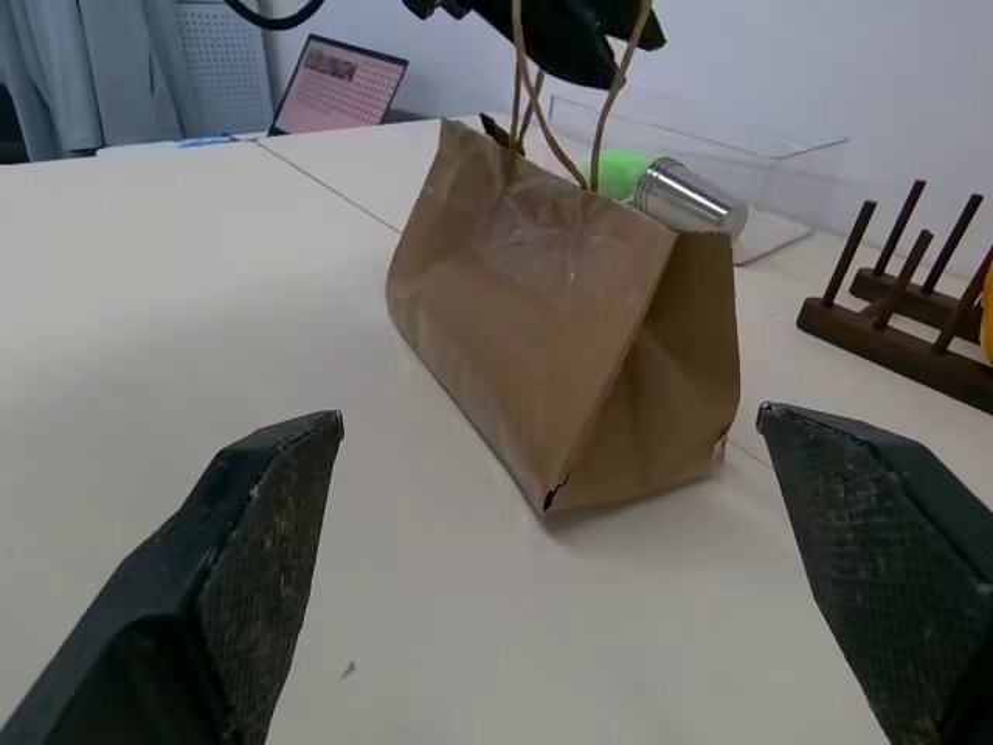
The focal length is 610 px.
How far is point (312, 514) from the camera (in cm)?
8.9
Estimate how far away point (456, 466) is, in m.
0.293
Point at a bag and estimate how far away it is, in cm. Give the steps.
Position in the image: (574, 322)
Opposite edges: (508, 468), (619, 203)
Size in pixels = √((619 − 508)² + (468 − 203)²) = 287 px
Actual size ≈ 12.4 cm
Depth = focal length × actual size ÷ size in pixels = 610 × 12.4 ÷ 287 = 26.4 cm
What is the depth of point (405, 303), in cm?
36.2
